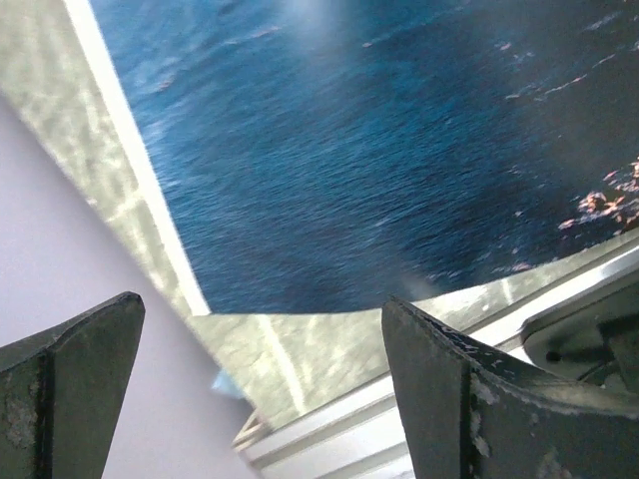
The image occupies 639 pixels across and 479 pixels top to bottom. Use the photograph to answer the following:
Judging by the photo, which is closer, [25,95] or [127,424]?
[127,424]

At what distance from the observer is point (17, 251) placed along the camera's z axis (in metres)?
0.25

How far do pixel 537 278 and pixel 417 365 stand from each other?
12.8 centimetres

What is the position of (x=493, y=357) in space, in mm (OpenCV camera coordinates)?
(35, 24, 90)

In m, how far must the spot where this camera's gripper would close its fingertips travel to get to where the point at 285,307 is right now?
0.11

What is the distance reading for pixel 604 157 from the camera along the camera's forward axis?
0.19m

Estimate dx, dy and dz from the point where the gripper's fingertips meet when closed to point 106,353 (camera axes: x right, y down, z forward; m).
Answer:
(-0.037, 0.012, -0.038)

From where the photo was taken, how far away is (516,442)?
68 mm

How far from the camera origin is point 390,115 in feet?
0.69

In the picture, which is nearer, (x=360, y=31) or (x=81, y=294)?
(x=360, y=31)

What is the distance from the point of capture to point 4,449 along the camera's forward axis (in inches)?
2.67

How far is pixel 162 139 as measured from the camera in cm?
25.1

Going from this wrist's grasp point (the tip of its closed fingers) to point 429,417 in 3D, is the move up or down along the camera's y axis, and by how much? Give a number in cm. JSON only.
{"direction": "down", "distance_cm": 2.4}

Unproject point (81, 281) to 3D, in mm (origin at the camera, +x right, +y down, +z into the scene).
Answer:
(-158, 28, 272)

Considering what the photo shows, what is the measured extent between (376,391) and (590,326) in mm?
114

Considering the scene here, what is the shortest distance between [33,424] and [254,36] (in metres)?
0.20

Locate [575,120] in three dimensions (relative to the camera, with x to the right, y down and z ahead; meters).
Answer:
(0.107, -0.050, 0.190)

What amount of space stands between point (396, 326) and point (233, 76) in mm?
163

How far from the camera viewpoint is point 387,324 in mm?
143

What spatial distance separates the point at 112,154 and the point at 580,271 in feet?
0.88

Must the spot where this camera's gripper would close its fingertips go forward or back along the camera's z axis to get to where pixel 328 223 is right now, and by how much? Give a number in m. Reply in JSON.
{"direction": "forward", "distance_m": 0.088}

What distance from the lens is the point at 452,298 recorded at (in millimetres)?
228

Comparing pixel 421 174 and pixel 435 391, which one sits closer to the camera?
pixel 435 391

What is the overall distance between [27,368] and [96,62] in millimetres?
233

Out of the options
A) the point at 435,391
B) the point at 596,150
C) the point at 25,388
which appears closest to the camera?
the point at 25,388

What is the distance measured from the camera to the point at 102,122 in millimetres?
260

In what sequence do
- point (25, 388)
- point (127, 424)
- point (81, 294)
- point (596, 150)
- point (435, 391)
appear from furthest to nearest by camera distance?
1. point (81, 294)
2. point (127, 424)
3. point (596, 150)
4. point (435, 391)
5. point (25, 388)
